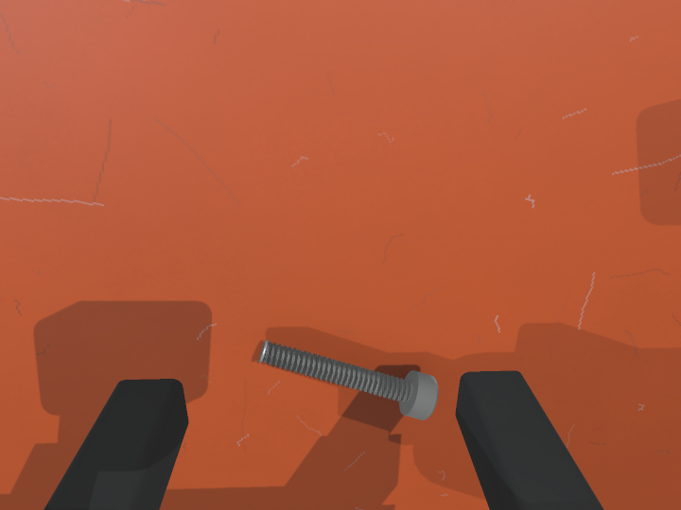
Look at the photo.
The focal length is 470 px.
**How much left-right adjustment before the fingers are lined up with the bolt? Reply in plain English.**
In the left-right direction, the bolt is displaced from the claw by 2.1 cm right.

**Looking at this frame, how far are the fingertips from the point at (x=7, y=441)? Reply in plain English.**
The straight-line distance between the gripper tips and the point at (x=7, y=441) is 10.1 cm.

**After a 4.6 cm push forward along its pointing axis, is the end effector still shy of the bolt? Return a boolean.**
False

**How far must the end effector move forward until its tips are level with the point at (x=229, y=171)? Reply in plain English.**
The approach-axis offset between the TCP and the point at (x=229, y=171) is 3.0 cm.

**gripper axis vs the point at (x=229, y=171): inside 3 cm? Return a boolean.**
False

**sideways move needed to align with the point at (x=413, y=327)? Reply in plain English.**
The arm's lateral step to align the jaws with the point at (x=413, y=327) is 2.3 cm right.

